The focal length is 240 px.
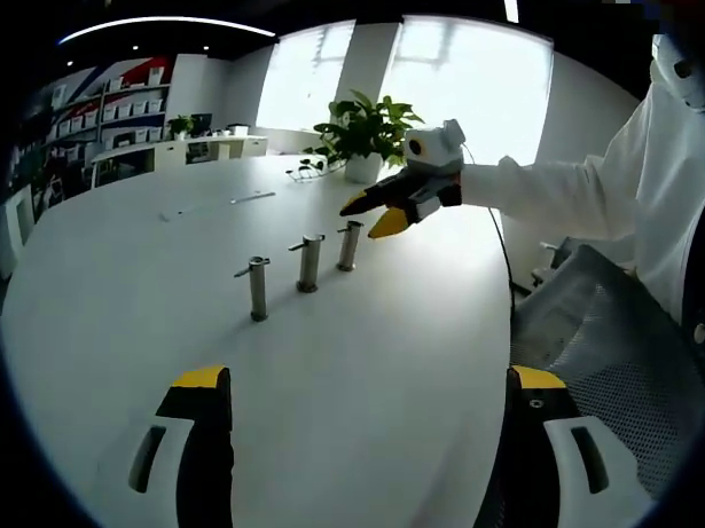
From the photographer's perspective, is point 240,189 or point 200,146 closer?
point 240,189

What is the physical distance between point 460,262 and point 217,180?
2.305 ft

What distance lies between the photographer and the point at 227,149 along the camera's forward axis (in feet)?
9.505

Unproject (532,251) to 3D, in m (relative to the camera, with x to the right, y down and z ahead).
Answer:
(1.770, -0.130, 1.915)

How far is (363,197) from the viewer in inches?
12.35

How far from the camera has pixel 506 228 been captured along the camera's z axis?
202.4cm

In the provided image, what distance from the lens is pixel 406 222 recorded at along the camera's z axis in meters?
0.295

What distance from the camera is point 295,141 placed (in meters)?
3.239

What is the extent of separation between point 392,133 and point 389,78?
217.4cm

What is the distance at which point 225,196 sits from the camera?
51.1 centimetres

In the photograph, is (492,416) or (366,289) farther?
(366,289)

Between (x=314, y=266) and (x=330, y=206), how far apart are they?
334mm

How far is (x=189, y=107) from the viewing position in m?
3.389

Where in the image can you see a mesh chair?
(601, 318)

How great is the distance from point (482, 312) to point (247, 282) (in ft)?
1.029

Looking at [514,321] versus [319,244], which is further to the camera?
[514,321]

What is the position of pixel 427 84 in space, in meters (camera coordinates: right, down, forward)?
(0.774, -1.946, 1.994)

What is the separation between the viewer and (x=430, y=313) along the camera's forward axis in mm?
284
